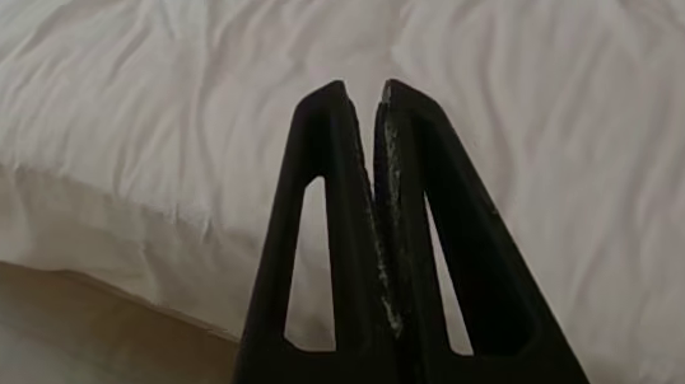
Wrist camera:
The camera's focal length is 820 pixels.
Distance of the point at (149, 27) from camera < 2000 mm? Yes
Determine the distance from the point at (187, 187) to the point at (282, 37). Answer in a sentence. They're about 168 mm apart.
Tell me the distance from the viewpoint to the point at (187, 187). Tell me briefly. Maybe 721 mm.
Is the point at (592, 87) less than 500 mm out from the lens? No
